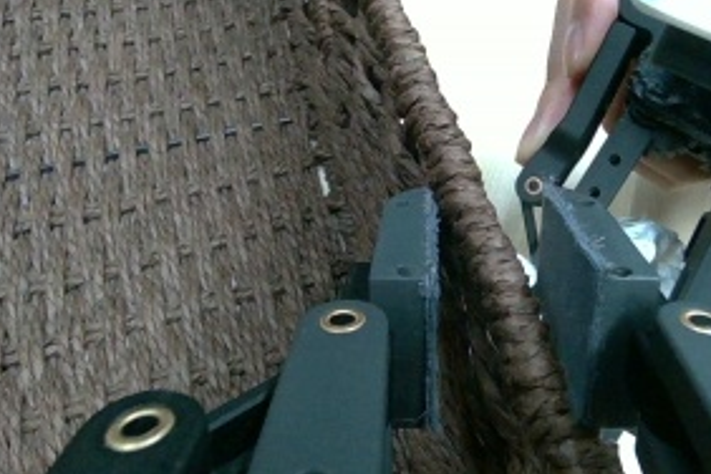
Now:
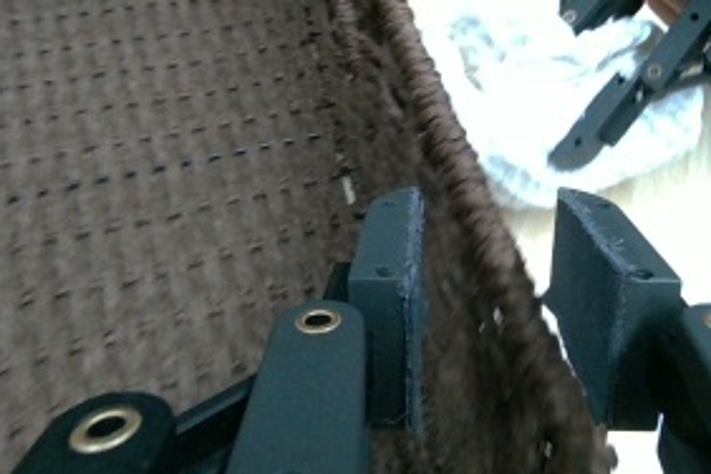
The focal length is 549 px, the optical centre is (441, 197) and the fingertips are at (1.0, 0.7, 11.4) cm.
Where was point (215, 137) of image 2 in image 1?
[175, 122]
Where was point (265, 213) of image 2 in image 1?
[231, 206]
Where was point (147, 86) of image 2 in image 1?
[100, 65]
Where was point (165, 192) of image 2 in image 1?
[118, 183]
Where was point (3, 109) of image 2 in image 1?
out of view
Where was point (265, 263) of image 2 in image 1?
[231, 262]
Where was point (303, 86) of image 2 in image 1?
[274, 67]
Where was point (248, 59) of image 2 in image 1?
[213, 36]
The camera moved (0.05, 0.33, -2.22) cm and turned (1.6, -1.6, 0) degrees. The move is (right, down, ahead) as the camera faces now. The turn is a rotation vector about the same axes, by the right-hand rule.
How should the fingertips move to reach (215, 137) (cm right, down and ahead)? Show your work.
Same point in image 1: (175, 122)
Lens distortion: small
With the camera's turn undone = (175, 122) rotated by (-1.6, 1.6, 0) degrees = (195, 138)
Disparity in x = 195 - 215 = -20 px
Pixels from centre = 195 - 441 = -246 px
Depth = (focal length · move right - pixels from centre · move ahead) / disparity = (549 · 0.05 - (-246) · (-2.22)) / (-20) = (27.45 - 546.12) / (-20) = -518.67 / (-20) = 25.9 cm
Right of the camera = (x - centre x) · depth / focal length = (215 - 441) · 25.9 / 549 = -10.7 cm
Down from the camera = (y - centre y) · depth / focal length = (137 - 197) · 25.9 / 549 = -2.8 cm
From the fingertips = (right, down, depth) - fingertips = (-10.7, -2.8, 25.9) - (1.0, 0.7, 11.4) = (-11.7, -3.5, 14.5) cm
If I closed now, would that point be between the fingertips? no
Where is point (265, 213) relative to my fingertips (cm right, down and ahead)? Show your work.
Same point in image 1: (231, 206)
Lens distortion: small
With the camera's turn undone = (231, 206) rotated by (-1.6, 1.6, 0) degrees = (248, 221)
Disparity in x = 248 - 265 = -17 px
Pixels from centre = 248 - 441 = -193 px
Depth = (focal length · move right - pixels from centre · move ahead) / disparity = (549 · 0.05 - (-193) · (-2.22)) / (-17) = (27.45 - 428.46) / (-17) = -401.01 / (-17) = 23.6 cm
Right of the camera = (x - centre x) · depth / focal length = (265 - 441) · 23.6 / 549 = -7.6 cm
Down from the camera = (y - centre y) · depth / focal length = (213 - 197) · 23.6 / 549 = 0.7 cm
From the fingertips = (right, down, depth) - fingertips = (-7.6, 0.7, 23.6) - (1.0, 0.7, 11.4) = (-8.6, 0.0, 12.2) cm
If I closed now, would that point be between the fingertips? no
